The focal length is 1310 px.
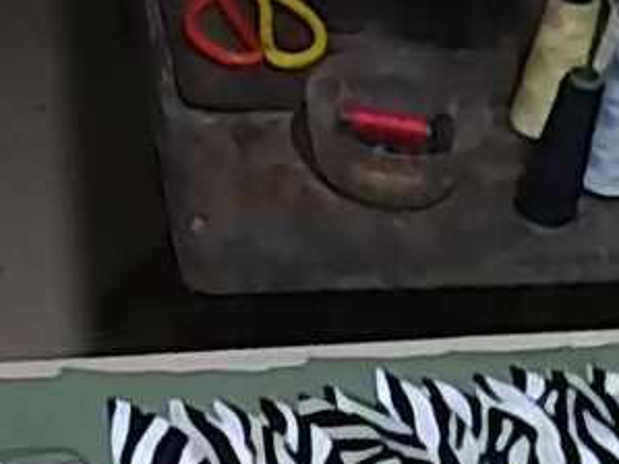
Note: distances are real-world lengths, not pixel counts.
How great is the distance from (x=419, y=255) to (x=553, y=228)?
0.345 feet

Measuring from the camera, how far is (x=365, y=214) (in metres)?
0.862

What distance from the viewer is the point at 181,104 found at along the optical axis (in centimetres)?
94.3

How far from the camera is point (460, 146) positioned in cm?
87.6

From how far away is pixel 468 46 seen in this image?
102.4cm

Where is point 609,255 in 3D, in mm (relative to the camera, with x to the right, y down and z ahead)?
(201, 15, 901)

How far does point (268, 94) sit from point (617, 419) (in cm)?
35.5

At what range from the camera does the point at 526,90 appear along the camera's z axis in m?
0.953

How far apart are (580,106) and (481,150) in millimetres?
79

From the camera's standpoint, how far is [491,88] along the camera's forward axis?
0.981 m

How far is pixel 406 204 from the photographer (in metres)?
0.878

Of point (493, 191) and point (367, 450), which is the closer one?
point (367, 450)

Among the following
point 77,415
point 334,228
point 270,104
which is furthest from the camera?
point 270,104

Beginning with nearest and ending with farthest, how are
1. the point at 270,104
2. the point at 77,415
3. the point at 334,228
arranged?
the point at 77,415
the point at 334,228
the point at 270,104

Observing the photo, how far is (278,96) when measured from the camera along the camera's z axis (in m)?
0.953

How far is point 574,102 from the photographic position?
84.1cm

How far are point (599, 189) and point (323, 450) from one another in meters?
0.327

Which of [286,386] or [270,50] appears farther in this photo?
[270,50]

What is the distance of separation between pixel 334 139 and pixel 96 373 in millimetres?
258

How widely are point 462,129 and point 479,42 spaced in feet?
0.544

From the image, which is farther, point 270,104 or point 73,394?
point 270,104

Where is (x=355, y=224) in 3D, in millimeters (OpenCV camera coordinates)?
(29, -5, 857)

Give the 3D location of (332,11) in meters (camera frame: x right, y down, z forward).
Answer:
(0.018, -0.173, 1.019)
